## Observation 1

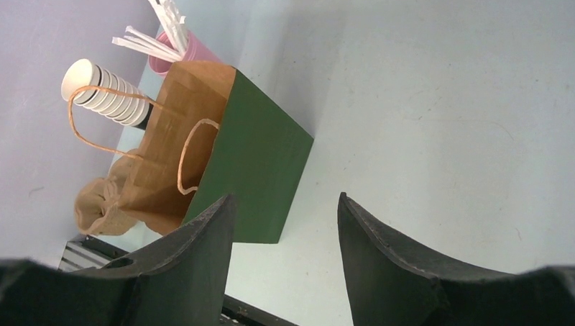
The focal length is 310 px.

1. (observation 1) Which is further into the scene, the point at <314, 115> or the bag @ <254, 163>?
The point at <314, 115>
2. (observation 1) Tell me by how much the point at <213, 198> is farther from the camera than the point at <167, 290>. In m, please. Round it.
Approximately 0.31 meters
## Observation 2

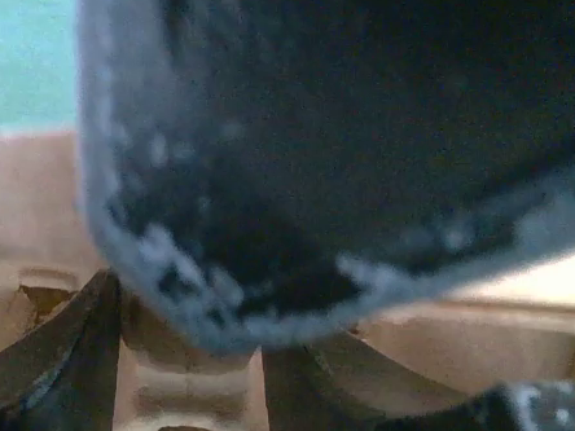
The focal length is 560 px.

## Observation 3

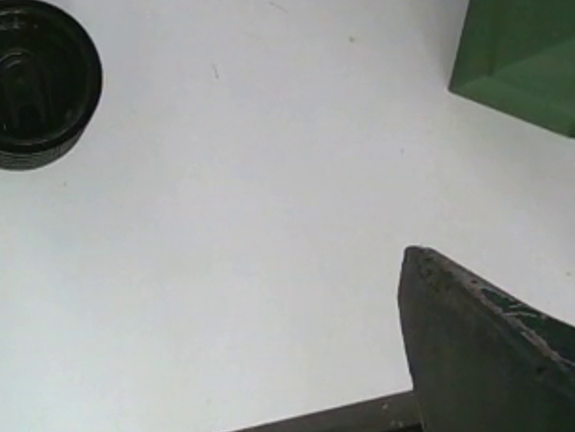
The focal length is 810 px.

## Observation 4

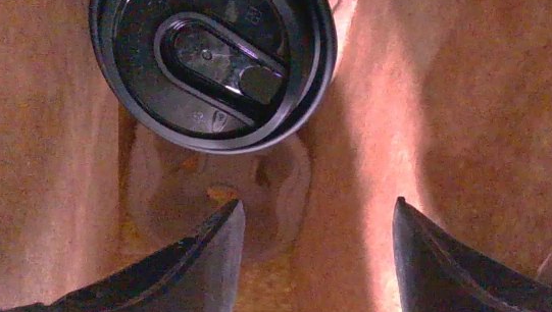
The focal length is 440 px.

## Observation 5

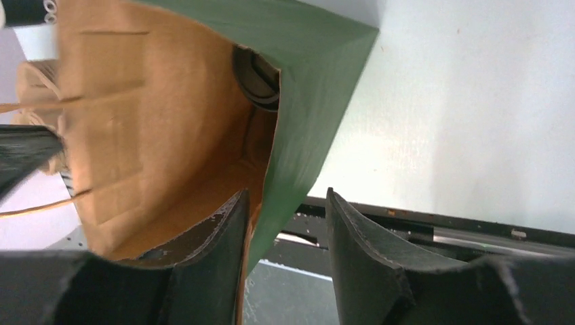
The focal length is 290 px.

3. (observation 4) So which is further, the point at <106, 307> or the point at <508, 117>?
The point at <508, 117>
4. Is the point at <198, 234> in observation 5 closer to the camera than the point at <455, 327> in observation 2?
Yes
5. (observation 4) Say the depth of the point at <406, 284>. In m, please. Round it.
Approximately 0.12 meters
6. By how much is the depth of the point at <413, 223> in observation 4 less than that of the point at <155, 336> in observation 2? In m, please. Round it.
0.02 meters
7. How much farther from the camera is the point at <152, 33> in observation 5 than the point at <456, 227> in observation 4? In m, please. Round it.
0.06 meters
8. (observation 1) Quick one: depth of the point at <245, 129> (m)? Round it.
Approximately 0.40 meters
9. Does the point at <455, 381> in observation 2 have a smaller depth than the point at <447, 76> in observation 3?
Yes
